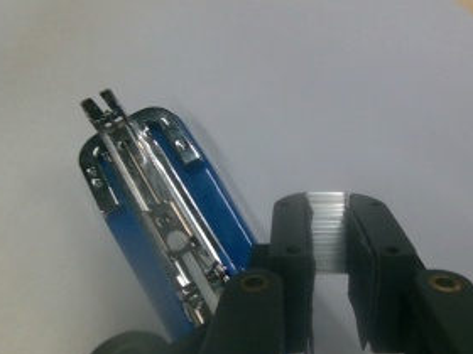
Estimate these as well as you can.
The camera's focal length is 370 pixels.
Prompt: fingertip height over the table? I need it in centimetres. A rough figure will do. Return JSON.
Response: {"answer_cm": 6}

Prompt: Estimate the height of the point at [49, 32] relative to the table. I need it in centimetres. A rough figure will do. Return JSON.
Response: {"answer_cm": 0}

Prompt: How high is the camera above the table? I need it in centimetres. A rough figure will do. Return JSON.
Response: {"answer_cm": 16}

